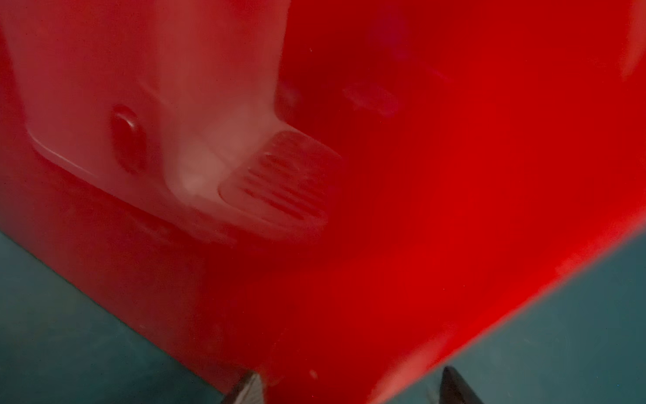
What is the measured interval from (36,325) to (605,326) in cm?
30.2

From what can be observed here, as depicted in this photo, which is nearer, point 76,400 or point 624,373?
point 76,400

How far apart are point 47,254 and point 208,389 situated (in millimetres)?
83

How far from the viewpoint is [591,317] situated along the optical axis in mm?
180

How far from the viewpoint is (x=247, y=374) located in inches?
3.58

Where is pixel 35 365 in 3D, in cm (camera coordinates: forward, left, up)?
(11.9, 10.2, -5.5)

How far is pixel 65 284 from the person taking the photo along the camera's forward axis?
0.136 metres

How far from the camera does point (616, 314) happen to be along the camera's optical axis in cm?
18.4

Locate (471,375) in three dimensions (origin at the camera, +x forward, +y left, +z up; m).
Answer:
(0.145, -0.076, -0.082)

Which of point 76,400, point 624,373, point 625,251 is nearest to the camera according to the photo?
point 76,400

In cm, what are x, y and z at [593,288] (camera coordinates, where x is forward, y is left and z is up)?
(19.4, -19.5, -5.8)

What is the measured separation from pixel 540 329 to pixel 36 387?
0.237 m

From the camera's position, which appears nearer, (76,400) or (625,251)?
(76,400)

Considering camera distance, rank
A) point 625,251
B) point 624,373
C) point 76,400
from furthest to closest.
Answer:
point 625,251, point 624,373, point 76,400

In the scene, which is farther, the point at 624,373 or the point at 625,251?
the point at 625,251

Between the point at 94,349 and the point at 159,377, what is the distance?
1.06 inches

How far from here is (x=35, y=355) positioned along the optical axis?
0.396 feet

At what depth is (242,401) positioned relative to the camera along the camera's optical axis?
8.1 cm

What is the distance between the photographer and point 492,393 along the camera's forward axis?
0.142 m

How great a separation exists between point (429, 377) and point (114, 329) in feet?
0.458

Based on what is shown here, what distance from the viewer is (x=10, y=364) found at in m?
0.117

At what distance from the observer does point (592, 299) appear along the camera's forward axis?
0.616ft

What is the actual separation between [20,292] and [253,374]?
4.23 inches
